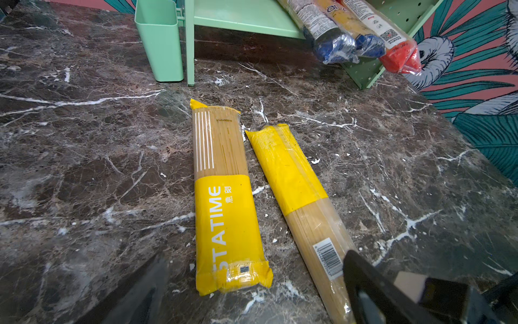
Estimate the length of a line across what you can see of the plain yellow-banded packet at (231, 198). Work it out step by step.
Real size ~ 25.5 cm
Edges: (229, 107), (234, 290)
Size in the image = sqrt((234 - 229)**2 + (290 - 107)**2) = 183 px
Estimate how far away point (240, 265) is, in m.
0.197
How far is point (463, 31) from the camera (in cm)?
58.6
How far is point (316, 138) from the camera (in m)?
0.384
